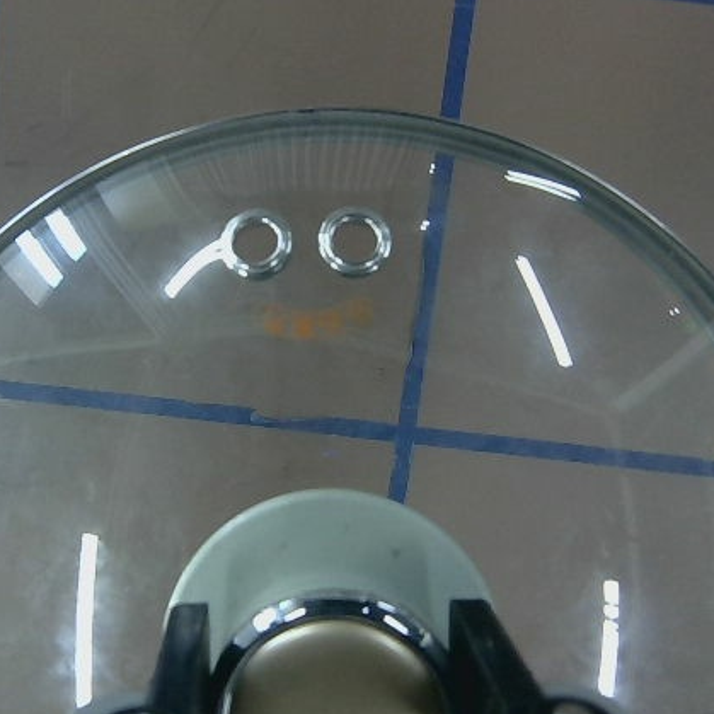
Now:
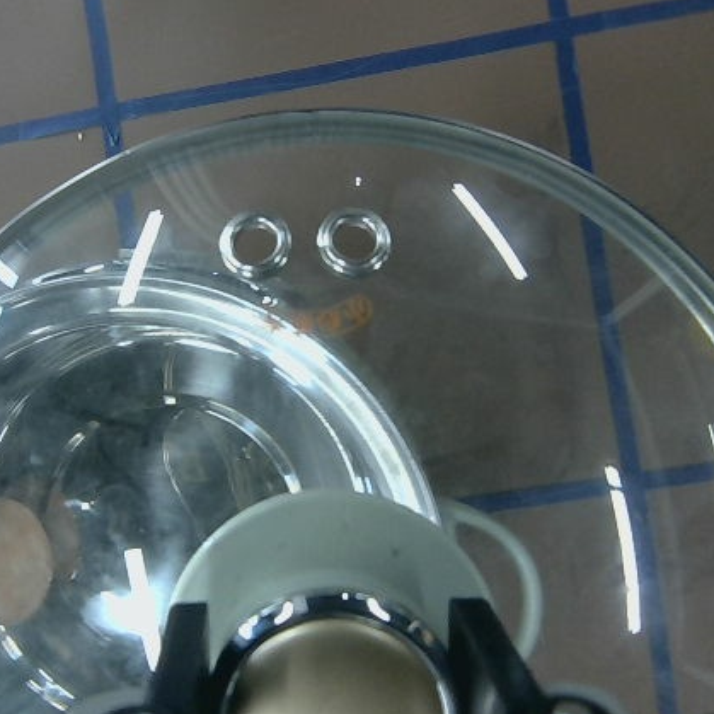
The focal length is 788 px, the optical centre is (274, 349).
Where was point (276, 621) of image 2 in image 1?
moved
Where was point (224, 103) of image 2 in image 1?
out of view
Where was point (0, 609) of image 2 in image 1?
out of view
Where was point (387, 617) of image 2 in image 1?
moved
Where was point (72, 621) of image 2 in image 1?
out of view
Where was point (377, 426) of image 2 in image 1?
out of view
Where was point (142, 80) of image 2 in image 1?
out of view
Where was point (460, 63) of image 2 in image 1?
out of view
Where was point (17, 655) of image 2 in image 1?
out of view
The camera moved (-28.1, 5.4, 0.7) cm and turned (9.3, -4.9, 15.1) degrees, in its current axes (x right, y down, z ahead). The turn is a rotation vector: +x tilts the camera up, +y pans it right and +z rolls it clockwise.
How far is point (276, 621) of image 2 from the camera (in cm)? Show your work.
Match in image 1: it moved, so can't triangulate
Estimated depth ≈ 14.2 cm
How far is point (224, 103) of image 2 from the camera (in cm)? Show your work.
Match in image 1: out of view, so can't triangulate
Estimated depth ≈ 42.8 cm
